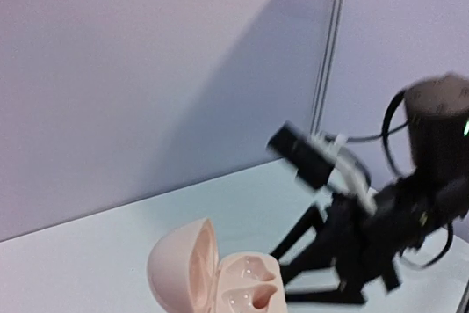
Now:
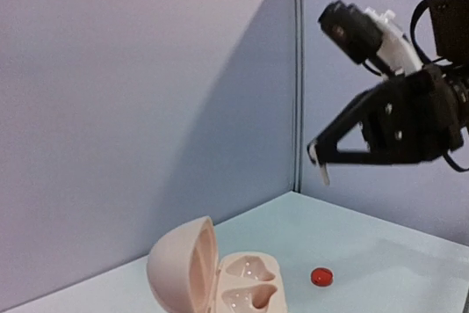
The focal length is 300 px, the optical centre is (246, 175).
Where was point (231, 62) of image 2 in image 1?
[265, 13]
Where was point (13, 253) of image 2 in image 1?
[10, 183]
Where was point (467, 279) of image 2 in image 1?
[465, 280]
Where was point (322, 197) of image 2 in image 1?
hidden
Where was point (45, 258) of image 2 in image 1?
[43, 191]
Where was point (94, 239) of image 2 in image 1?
[97, 176]
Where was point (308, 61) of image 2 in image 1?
[343, 26]
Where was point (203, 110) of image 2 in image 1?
[229, 57]
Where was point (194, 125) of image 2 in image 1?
[218, 70]
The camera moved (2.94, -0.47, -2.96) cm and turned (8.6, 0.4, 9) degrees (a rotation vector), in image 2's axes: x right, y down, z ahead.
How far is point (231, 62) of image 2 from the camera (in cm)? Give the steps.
In image 1: (265, 13)
Lens distortion: too large to triangulate
Depth by eye: about 80.5 cm
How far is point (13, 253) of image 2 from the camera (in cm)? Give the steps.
In image 1: (10, 183)
Lens distortion: too large to triangulate
Depth by eye: about 47.9 cm
